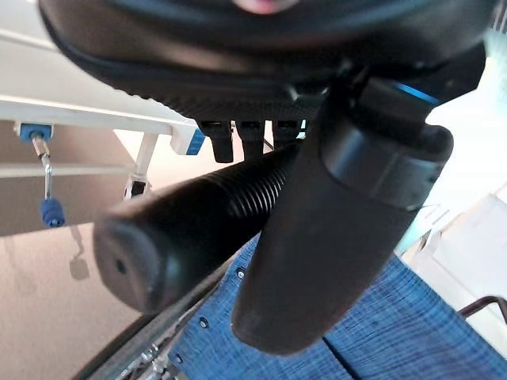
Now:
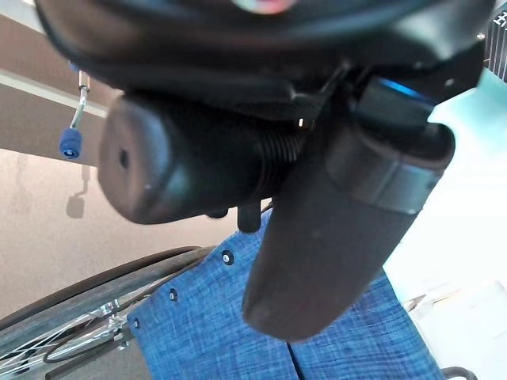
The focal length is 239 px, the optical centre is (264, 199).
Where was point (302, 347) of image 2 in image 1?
[334, 333]
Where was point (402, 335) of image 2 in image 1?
[417, 295]
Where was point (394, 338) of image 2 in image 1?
[411, 300]
